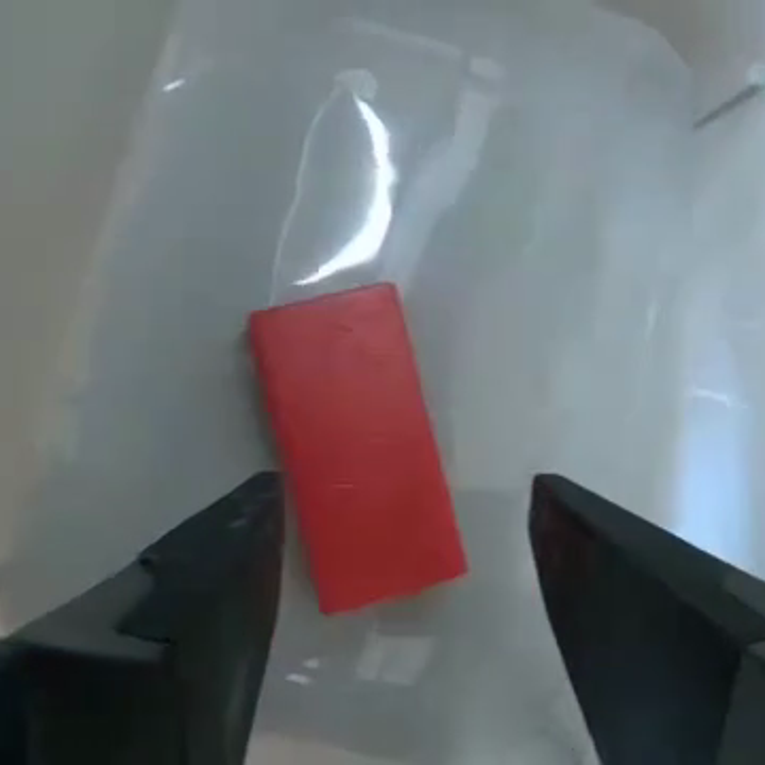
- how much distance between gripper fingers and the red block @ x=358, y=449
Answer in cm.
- Approximately 2.6 cm.
